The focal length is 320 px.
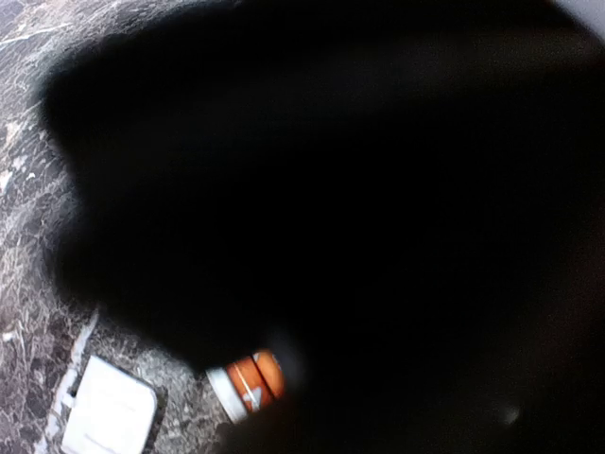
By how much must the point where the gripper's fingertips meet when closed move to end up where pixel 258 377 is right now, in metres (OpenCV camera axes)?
(-0.015, -0.002, 0.011)

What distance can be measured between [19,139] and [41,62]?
0.066 metres

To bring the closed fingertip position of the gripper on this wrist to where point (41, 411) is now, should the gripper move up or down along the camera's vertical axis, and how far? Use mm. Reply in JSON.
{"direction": "down", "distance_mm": 27}

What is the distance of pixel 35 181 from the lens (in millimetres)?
129

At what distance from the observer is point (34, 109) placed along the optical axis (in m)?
0.141

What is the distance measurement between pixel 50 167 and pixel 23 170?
2.0 centimetres

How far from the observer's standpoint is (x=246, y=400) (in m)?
0.103

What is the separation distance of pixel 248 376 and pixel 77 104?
6.50 inches

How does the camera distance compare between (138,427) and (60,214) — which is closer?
(138,427)

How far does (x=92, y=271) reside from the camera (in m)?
0.119

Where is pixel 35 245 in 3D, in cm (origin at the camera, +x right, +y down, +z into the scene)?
(-12.2, 0.8, 11.9)

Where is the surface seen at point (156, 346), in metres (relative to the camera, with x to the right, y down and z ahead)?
(-0.054, 0.046, 0.114)

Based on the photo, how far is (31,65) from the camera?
5.99 inches

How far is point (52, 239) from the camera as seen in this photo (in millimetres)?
121

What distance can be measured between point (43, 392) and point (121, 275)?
0.068 metres

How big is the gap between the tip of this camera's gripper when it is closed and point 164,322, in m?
0.062

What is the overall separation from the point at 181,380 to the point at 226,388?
0.066 feet

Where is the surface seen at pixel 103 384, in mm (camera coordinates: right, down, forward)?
(-76, 62, 104)

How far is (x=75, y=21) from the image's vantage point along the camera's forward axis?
0.550ft

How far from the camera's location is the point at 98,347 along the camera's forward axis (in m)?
0.110

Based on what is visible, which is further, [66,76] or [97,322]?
[66,76]

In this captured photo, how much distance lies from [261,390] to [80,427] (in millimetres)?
82

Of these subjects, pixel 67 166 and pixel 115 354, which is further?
pixel 67 166

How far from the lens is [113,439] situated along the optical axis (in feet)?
0.319
